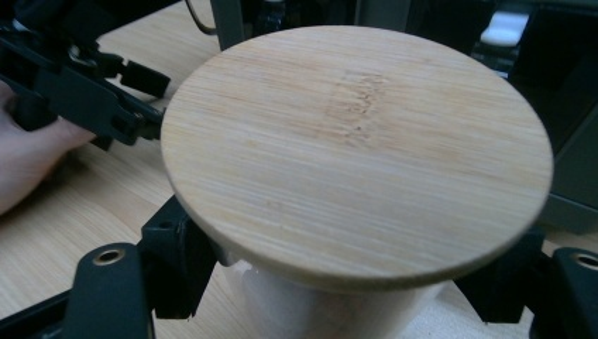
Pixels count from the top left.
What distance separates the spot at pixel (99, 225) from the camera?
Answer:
20.6 centimetres.
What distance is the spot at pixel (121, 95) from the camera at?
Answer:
The camera is 19.2 centimetres from the spot at pixel (121, 95).
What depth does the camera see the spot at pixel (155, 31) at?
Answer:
Depth: 42.3 centimetres.
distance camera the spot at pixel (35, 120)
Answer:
19.6 centimetres or so.
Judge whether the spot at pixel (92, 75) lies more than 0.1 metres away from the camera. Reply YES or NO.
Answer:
YES.
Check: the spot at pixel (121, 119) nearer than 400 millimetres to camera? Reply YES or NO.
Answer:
YES.
